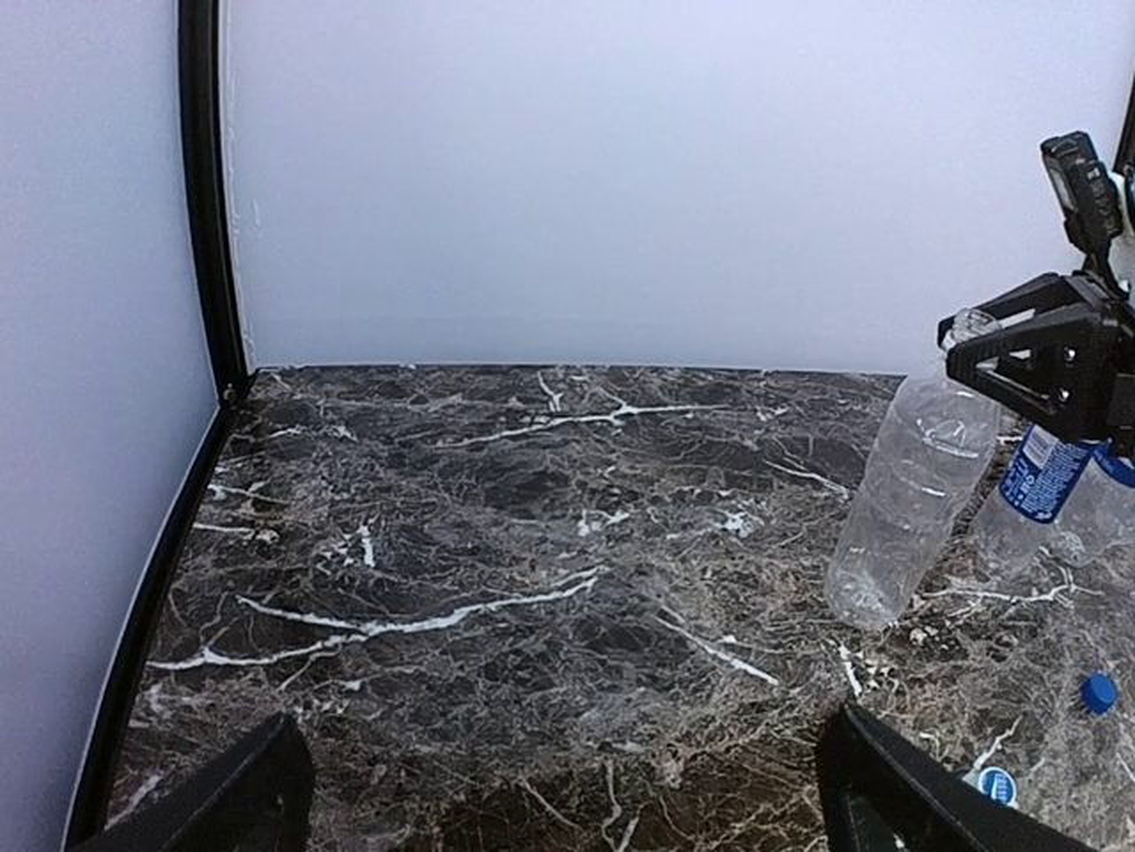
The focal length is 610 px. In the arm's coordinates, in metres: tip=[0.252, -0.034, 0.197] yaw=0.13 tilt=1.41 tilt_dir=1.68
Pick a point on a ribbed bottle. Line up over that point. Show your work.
Ribbed bottle: at (905, 499)
Spot straight below the gripper: below the picture
Error right in the picture ≈ 0.202 m
Error up in the picture ≈ 0.180 m
Picture right, in the arm's axes = (cos(yaw), sin(yaw)) = (cos(0.13), sin(0.13)) = (0.992, 0.130)
Picture up, in the arm's axes = (-sin(yaw), cos(yaw)) = (-0.130, 0.992)
Move = error right × picture right + error up × picture up = 0.202 × (0.992, 0.130) + 0.180 × (-0.130, 0.992) = (0.177, 0.205) m
Goal = tip + move = (0.252, -0.034) + (0.177, 0.205) = (0.429, 0.171) m
Length of the move = √(0.177² + 0.205²) = 0.271 m
Lined up to begin with (within 0.02 m)? 0.271 ≥ 0.02, so no
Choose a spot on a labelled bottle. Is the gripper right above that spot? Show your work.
Labelled bottle: at (1038, 496)
Spot straight below the gripper: below the picture
Error right in the picture ≈ 0.374 m
Error up in the picture ≈ 0.221 m
Picture right, in the arm's axes = (cos(yaw), sin(yaw)) = (cos(0.13), sin(0.13)) = (0.992, 0.130)
Picture up, in the arm's axes = (-sin(yaw), cos(yaw)) = (-0.130, 0.992)
Move = error right × picture right + error up × picture up = 0.374 × (0.992, 0.130) + 0.221 × (-0.130, 0.992) = (0.342, 0.268) m
Goal = tip + move = (0.252, -0.034) + (0.342, 0.268) = (0.594, 0.234) m
Length of the move = √(0.342² + 0.268²) = 0.434 m
Lined up (within 0.02 m)? 0.434 ≥ 0.02, so no
